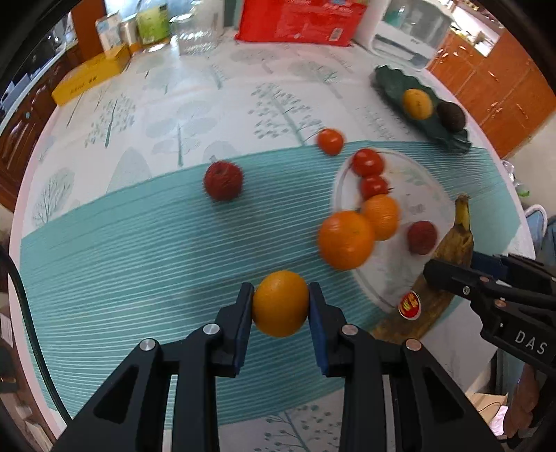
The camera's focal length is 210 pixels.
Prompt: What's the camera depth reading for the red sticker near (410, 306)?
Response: 12.6cm

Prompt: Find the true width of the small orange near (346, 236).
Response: 4.3cm

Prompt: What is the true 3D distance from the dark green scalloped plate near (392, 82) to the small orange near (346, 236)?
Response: 38.6cm

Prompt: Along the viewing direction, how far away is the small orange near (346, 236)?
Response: 14.5cm

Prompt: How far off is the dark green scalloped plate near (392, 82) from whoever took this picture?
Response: 29.6cm

